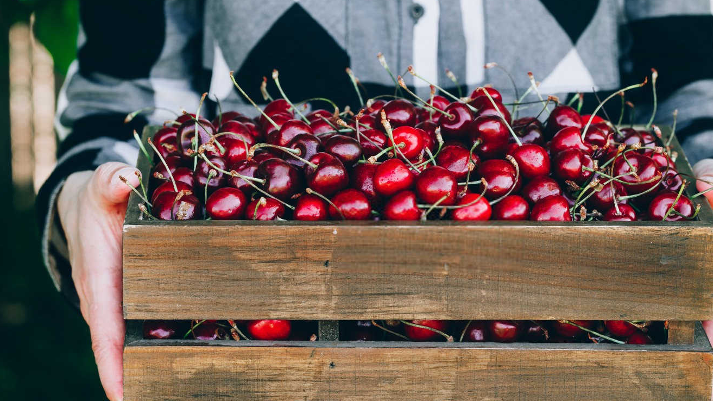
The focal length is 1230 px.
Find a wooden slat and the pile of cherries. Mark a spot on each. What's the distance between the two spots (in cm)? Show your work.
Wooden slat: pixel (418, 389), depth: about 72.8 cm
Pile of cherries: pixel (412, 166), depth: about 75.1 cm
Gap across the image: about 13.3 cm
Depth gap = 75.1 - 72.8 = 2.3 cm
Total distance = sqrt(gap across the image^2 + depth gap^2) = sqrt(13.3^2 + 2.3^2) = 13.5 cm
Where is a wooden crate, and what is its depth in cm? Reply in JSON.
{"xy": [422, 268], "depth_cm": 70.7}
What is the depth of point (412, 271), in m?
0.708
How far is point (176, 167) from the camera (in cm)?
78.0
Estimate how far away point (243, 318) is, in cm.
71.4
